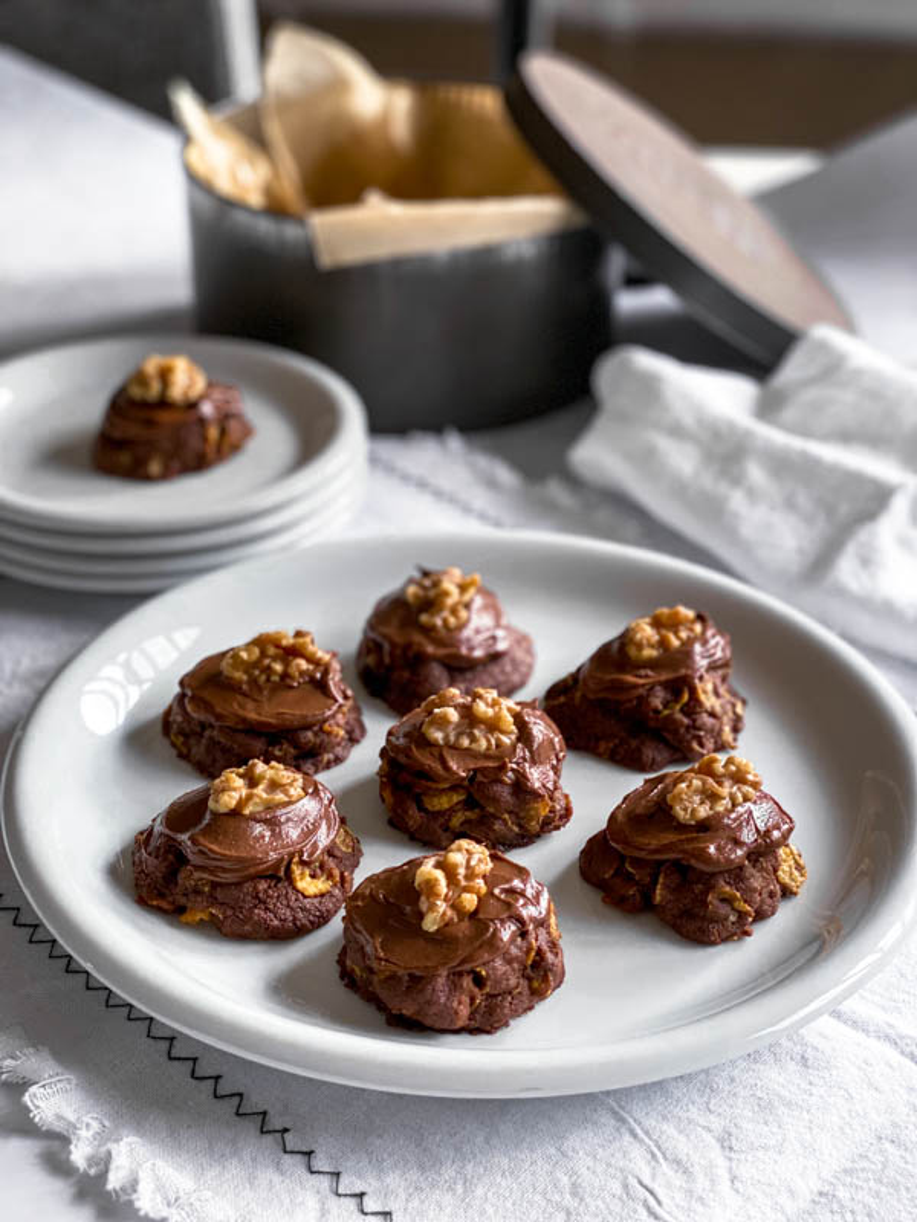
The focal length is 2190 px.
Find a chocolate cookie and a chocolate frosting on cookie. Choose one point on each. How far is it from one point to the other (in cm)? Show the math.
Chocolate cookie: at (249, 854), depth ≈ 56.8 cm
Chocolate frosting on cookie: at (450, 941), depth ≈ 54.3 cm
Difference in the image plane ≈ 5.5 cm
Depth difference = 56.8 − 54.3 = 2.5 cm
Straight-line distance = √(difference in the image plane² + depth difference²) = √(5.5² + 2.5²) = 6.0 cm
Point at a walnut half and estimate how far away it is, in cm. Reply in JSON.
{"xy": [274, 662], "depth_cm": 63.1}
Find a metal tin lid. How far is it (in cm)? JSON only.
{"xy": [668, 206], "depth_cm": 84.6}
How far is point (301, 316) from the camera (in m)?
0.832
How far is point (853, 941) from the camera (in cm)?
55.2
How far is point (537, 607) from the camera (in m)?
0.708
